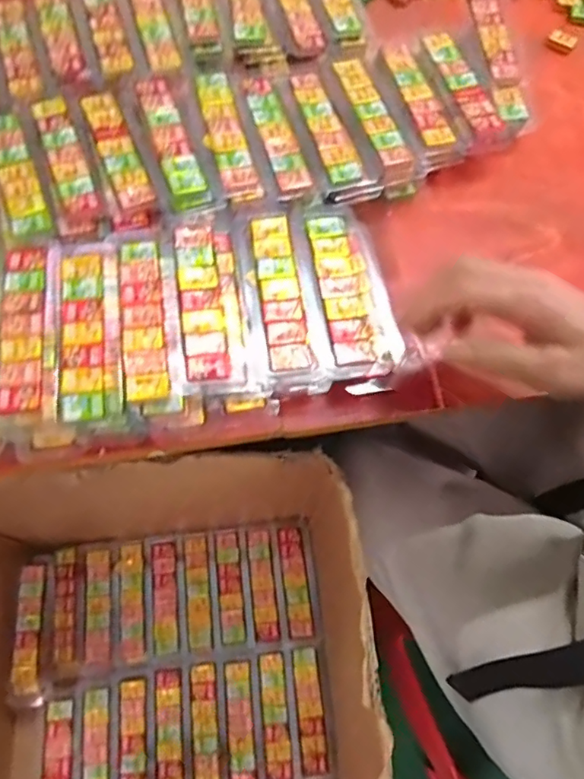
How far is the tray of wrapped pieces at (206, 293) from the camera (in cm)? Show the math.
Endpoints: (203, 214), (220, 393)
Actual span: about 12.5 cm
Span in pixels = sqrt((220 - 203)^2 + (393 - 214)^2) = 180 px
Focal length: about 530 px
Depth = focal length * actual span / span in pixels = 530 * 12.5 / 180 = 36.8 cm
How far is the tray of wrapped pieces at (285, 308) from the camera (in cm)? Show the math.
Endpoints: (261, 216), (295, 375)
Actual span: about 11.5 cm
Span in pixels = sqrt((295 - 261)^2 + (375 - 216)^2) = 163 px
Depth = focal length * actual span / span in pixels = 530 * 11.5 / 163 = 37.4 cm
